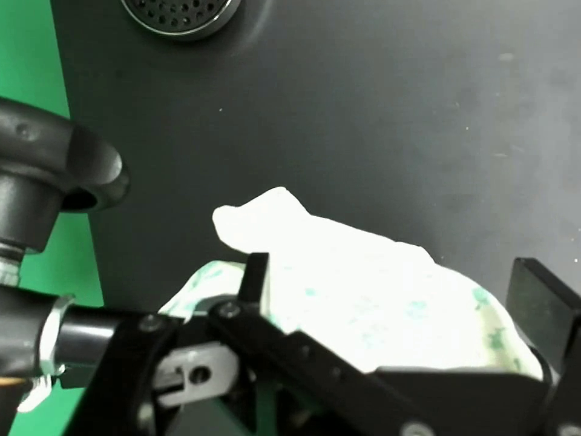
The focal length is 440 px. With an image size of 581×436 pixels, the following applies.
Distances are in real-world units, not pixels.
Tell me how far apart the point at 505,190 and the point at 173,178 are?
0.250 meters

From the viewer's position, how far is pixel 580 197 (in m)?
0.300

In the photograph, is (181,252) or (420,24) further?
(181,252)

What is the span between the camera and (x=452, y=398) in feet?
0.283

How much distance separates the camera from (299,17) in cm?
32.5

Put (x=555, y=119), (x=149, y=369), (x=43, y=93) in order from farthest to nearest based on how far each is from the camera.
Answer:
1. (x=43, y=93)
2. (x=555, y=119)
3. (x=149, y=369)

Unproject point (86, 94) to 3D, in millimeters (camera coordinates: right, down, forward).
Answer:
(-163, -99, 364)

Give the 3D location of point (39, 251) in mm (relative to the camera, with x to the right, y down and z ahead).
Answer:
(-90, 12, 163)

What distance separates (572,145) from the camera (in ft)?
0.974

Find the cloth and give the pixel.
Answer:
[367, 290]

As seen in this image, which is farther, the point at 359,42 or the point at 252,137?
the point at 252,137

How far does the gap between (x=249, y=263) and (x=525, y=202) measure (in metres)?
0.243

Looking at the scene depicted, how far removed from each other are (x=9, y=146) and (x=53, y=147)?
0.012 m

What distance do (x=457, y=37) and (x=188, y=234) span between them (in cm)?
24.7

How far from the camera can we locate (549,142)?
0.300 m

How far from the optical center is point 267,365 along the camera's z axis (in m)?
0.091

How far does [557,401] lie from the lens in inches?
2.90

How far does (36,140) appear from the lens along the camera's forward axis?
0.471ft
